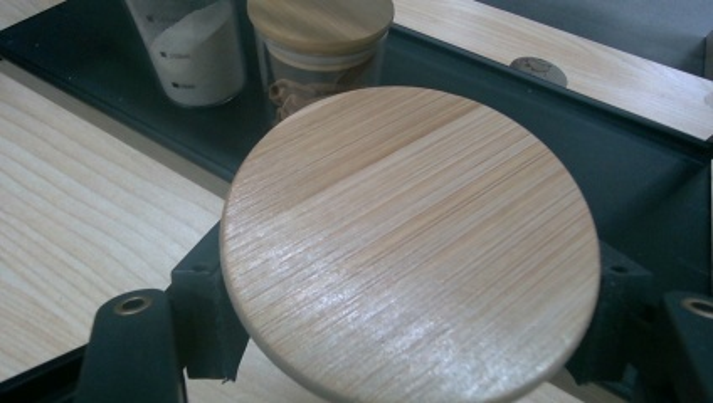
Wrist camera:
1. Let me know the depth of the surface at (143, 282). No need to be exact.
~172 millimeters.
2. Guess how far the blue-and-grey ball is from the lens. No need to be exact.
Not in this picture.
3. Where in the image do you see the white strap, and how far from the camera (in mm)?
Can't see any white strap.
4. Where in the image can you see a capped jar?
(325, 39)
